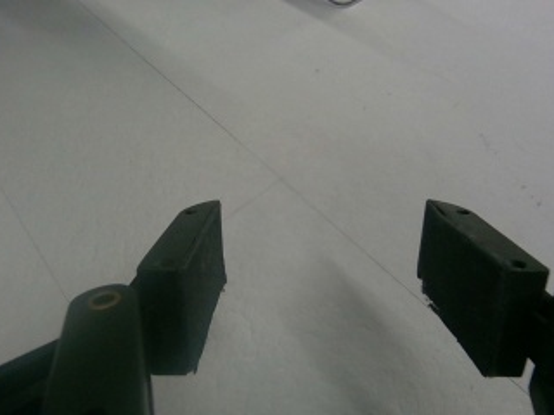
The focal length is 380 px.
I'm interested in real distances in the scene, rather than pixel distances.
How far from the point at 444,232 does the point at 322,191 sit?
0.078 metres

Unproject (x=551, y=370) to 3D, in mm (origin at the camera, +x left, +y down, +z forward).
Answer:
(-47, 28, 63)

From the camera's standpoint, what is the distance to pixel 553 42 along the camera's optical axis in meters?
0.216

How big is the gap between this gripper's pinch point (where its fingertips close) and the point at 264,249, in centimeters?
4.0

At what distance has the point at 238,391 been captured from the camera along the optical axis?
4.72 inches

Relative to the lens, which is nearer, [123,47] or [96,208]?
[96,208]

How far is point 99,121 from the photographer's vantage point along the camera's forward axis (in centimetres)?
18.6

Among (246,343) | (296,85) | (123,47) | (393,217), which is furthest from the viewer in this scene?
(123,47)

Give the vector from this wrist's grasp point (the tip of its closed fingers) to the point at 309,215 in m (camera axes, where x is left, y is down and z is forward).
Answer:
(-0.001, -0.003, 0.043)

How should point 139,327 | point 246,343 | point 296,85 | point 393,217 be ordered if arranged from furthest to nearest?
point 296,85 > point 393,217 > point 246,343 > point 139,327

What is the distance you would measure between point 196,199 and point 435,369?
0.360 feet

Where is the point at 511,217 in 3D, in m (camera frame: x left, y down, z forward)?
(-0.097, 0.004, 0.152)

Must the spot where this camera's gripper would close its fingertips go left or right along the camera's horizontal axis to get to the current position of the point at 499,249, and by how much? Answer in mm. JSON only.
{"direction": "right", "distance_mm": 31}

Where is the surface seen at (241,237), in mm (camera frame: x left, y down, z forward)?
(14, 12, 150)

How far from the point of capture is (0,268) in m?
0.145

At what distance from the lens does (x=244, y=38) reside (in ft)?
0.728

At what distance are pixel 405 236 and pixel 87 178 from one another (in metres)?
0.138

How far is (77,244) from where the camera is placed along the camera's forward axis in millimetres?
150

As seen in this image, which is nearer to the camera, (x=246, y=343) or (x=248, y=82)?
(x=246, y=343)

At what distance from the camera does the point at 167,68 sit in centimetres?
20.7

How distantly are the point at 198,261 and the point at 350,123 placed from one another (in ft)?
0.418

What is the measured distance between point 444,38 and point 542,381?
209 mm

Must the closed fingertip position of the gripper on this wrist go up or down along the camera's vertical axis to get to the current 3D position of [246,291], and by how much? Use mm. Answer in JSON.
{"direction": "down", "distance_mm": 24}

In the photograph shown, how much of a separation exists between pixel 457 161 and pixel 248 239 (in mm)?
101

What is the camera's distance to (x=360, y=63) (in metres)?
0.208

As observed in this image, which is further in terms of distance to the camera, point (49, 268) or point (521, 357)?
point (49, 268)

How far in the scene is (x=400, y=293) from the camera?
0.446 ft
